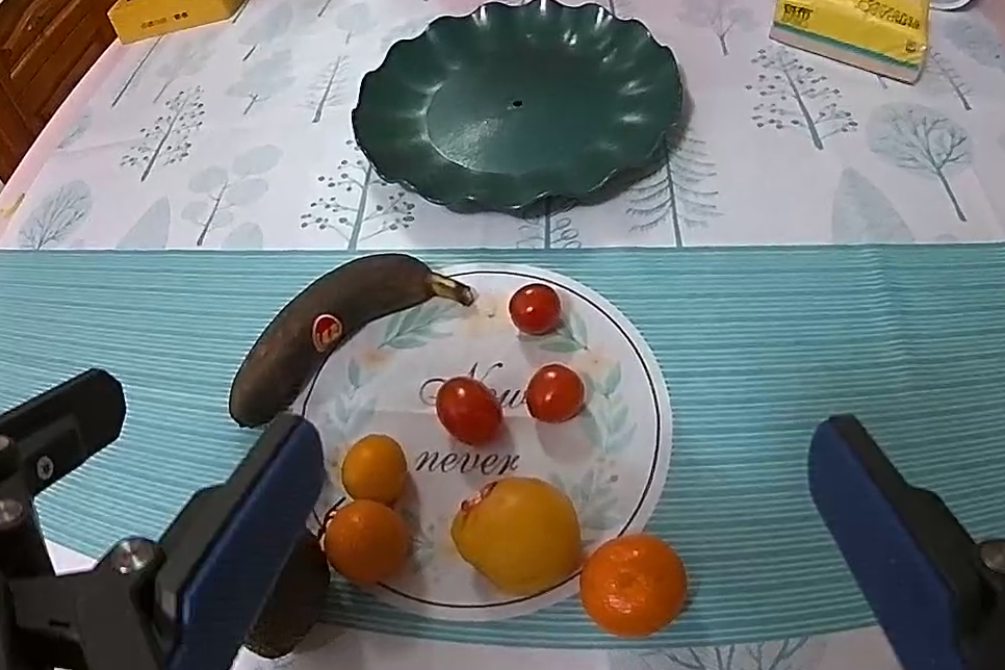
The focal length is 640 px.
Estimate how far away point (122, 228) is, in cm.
42.3
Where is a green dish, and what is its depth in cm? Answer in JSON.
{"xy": [508, 105], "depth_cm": 46.5}
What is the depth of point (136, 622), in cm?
5.5
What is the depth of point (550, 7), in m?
0.52
